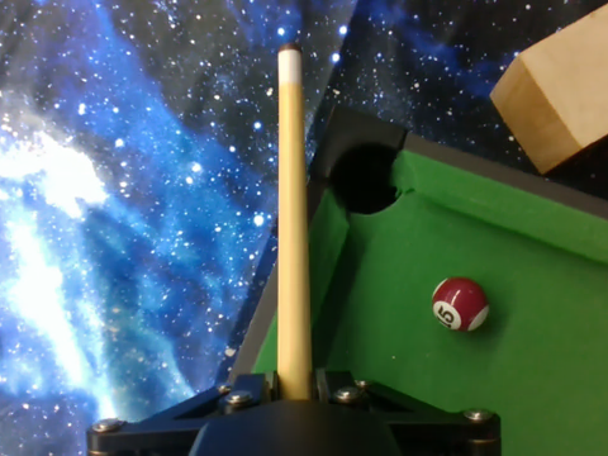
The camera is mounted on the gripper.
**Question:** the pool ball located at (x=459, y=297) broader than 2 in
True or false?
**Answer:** False.

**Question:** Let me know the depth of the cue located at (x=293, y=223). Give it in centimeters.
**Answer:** Approx. 18.6 cm.

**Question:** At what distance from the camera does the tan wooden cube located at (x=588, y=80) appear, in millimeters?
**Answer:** Approx. 282 mm.

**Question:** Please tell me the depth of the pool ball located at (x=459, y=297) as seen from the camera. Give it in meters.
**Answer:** Approx. 0.256 m.

